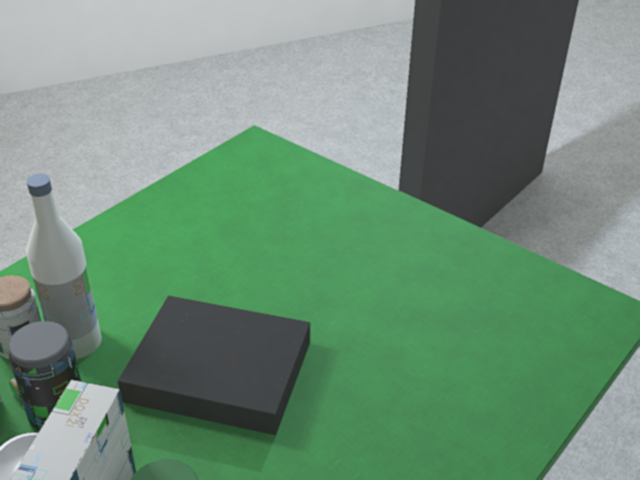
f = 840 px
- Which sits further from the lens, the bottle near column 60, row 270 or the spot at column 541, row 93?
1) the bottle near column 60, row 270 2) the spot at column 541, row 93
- 2
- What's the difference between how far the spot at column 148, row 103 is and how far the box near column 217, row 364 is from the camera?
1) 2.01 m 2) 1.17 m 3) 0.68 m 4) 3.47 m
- 1
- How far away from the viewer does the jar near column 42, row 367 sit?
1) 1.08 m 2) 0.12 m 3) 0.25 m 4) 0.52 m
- 1
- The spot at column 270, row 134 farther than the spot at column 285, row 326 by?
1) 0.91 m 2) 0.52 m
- 2
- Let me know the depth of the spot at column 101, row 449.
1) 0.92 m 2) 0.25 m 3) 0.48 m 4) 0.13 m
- 1
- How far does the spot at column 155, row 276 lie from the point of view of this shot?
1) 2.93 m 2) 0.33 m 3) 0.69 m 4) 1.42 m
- 4
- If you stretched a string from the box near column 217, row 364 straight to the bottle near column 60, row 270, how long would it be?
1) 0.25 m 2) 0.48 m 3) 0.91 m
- 1
